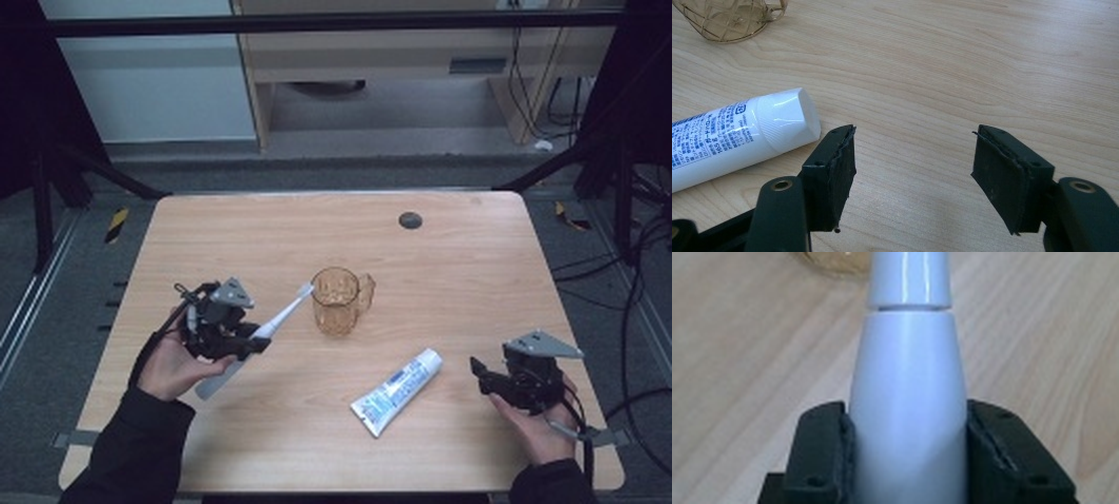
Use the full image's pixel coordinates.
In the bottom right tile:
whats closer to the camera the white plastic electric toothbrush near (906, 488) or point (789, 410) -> The white plastic electric toothbrush near (906, 488)
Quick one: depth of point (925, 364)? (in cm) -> 9.6 cm
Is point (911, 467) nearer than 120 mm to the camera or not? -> Yes
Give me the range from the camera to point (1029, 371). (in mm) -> 226 mm
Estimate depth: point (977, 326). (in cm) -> 23.2 cm
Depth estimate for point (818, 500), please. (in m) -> 0.073 m
